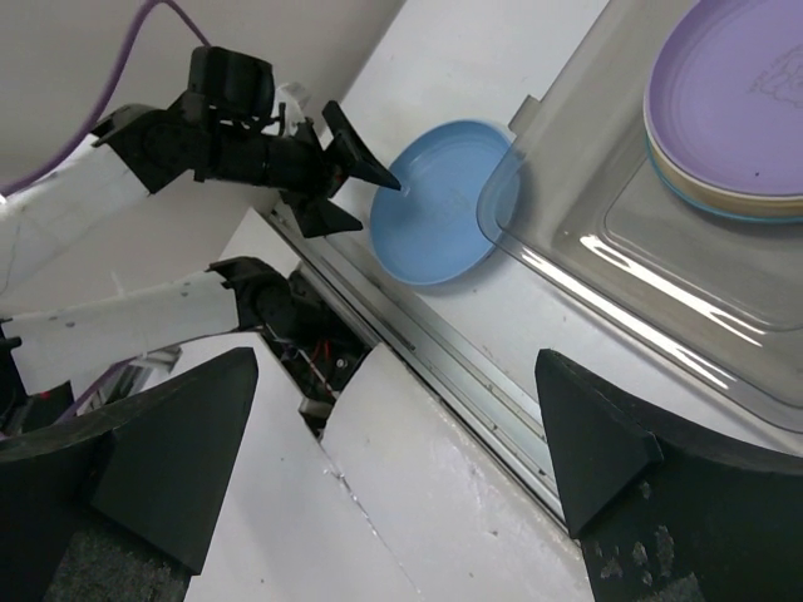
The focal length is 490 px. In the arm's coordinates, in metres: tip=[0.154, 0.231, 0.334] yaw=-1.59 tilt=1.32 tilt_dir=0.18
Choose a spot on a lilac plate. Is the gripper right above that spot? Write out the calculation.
Lilac plate: at (723, 105)
Going straight down, the gripper lands at: (653, 442)
Offset right in the picture ≈ 0.103 m
Offset up in the picture ≈ 0.233 m
Picture right, in the arm's axes = (cos(yaw), sin(yaw)) = (cos(-1.59), sin(-1.59)) = (-0.019, -1.000)
Picture up, in the arm's axes = (-sin(yaw), cos(yaw)) = (1.000, -0.019)
Move = offset right * picture right + offset up * picture up = 0.103 * (-0.019, -1.000) + 0.233 * (1.000, -0.019) = (0.231, -0.107) m
Target = tip + move = (0.154, 0.231) + (0.231, -0.107) = (0.385, 0.124) m
Distance to move = sqrt(0.231^2 + (-0.107)^2) = 0.255 m
Lined up (within 0.02 m)? 0.255 >= 0.02, so no
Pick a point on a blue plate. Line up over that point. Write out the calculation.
Blue plate: at (428, 238)
Going straight down, the gripper lands at: (653, 442)
Offset right in the picture ≈ -0.202 m
Offset up in the picture ≈ 0.238 m
Picture right, in the arm's axes = (cos(yaw), sin(yaw)) = (cos(-1.59), sin(-1.59)) = (-0.019, -1.000)
Picture up, in the arm's axes = (-sin(yaw), cos(yaw)) = (1.000, -0.019)
Move = offset right * picture right + offset up * picture up = -0.202 * (-0.019, -1.000) + 0.238 * (1.000, -0.019) = (0.242, 0.197) m
Target = tip + move = (0.154, 0.231) + (0.242, 0.197) = (0.396, 0.428) m
Distance to move = sqrt(0.242^2 + 0.197^2) = 0.312 m
Lined up to begin with (within 0.02 m)? 0.312 >= 0.02, so no
